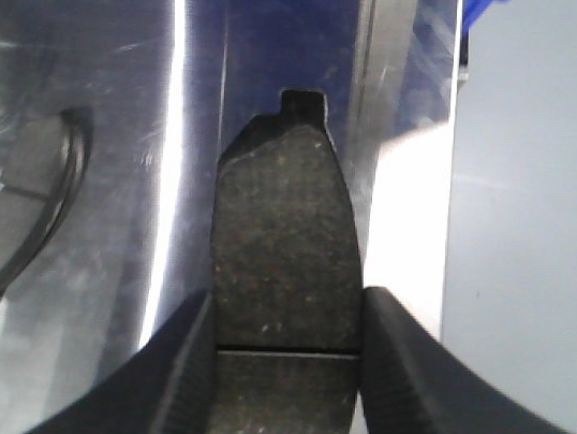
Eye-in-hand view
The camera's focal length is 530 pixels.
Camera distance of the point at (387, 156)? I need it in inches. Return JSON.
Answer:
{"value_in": 12.0}
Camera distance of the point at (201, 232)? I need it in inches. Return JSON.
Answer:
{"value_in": 11.8}
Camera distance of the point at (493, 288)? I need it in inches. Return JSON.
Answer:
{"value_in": 41.8}
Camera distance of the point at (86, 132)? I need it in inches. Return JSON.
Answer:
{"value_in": 12.4}
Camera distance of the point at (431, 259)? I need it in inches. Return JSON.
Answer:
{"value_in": 11.3}
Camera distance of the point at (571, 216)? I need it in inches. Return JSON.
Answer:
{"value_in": 43.2}
